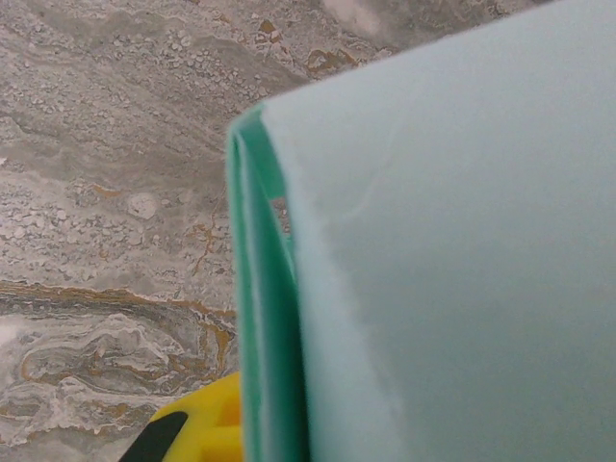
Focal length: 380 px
Prompt: Range to point x=185, y=250 in centimetres?
Response: ~15.2cm

Prompt: If you measured straight from point x=94, y=298 to point x=185, y=250 with a ruler, what would you get in centimetres?
Response: ~3.9cm

Prompt: Point x=164, y=232 to point x=175, y=67, how far in centimetres?
Response: ~6.4cm

Prompt: Length of the straight line joining point x=161, y=331 and point x=221, y=308 in centimetres?
Response: ~2.6cm

Prompt: From where this photo was taken, how far away is point x=164, y=232 in centimetres?
Response: ~14.9cm

